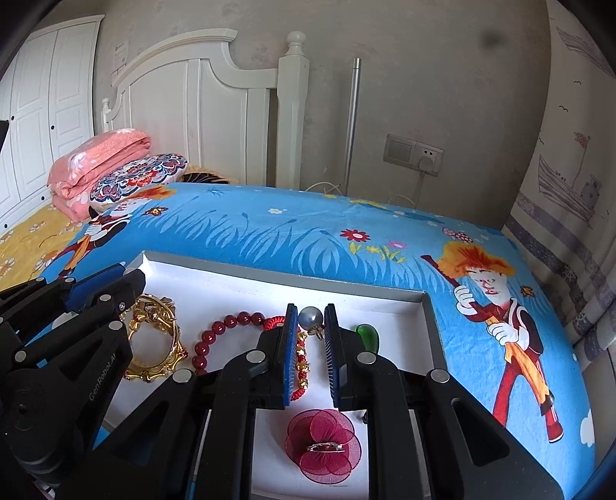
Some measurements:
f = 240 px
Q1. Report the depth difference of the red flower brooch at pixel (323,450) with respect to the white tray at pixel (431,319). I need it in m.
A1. About -0.077 m.

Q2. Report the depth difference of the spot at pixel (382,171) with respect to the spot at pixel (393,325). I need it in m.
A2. About 0.488 m.

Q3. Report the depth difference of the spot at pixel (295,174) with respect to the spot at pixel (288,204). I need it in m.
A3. About 0.369 m.

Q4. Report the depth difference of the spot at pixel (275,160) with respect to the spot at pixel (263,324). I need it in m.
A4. About 0.589 m.

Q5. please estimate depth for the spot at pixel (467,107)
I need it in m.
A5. About 0.471 m.

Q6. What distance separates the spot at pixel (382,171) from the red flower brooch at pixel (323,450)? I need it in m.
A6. About 0.727 m.

